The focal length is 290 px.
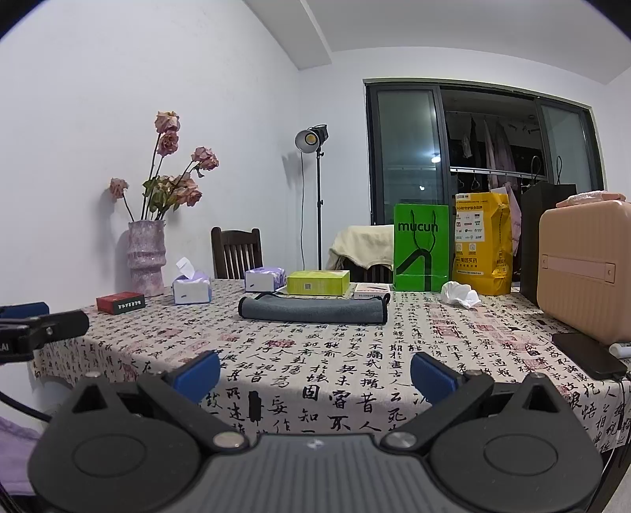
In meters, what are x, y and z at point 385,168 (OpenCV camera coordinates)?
(0.572, -0.963, 2.256)

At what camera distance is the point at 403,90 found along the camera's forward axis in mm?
2063

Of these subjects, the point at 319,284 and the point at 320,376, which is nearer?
the point at 320,376

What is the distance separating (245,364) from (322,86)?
8.492 feet

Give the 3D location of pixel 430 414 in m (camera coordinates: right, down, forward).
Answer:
(0.028, 0.032, 0.064)

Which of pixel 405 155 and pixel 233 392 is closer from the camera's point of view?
pixel 233 392

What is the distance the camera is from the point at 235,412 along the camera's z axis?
0.317 meters

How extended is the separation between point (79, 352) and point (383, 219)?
2.248 meters

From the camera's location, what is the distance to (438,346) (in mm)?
397

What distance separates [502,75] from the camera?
5.549ft

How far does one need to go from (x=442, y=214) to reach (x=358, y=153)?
5.321 ft

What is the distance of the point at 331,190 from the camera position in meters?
2.266

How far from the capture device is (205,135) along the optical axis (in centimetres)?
115.5

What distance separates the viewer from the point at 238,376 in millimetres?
319

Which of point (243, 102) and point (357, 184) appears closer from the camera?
point (243, 102)

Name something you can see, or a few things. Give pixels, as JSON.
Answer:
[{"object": "phone", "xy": [588, 353]}]

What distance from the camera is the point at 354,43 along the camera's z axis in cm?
194.9

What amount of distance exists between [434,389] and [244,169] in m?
1.643
